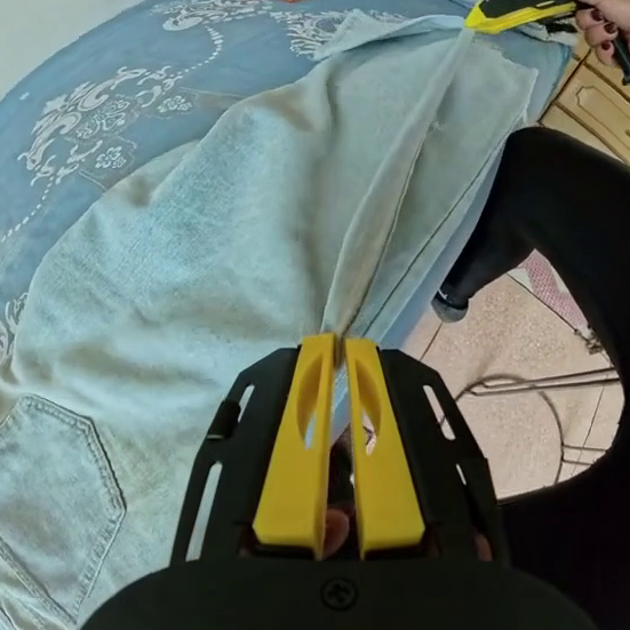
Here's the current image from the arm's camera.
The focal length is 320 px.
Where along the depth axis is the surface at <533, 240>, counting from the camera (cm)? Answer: around 42.7 cm
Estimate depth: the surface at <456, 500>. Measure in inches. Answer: around 2.4 in
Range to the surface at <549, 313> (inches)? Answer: around 39.1 in
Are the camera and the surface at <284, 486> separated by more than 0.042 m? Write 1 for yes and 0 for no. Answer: 1
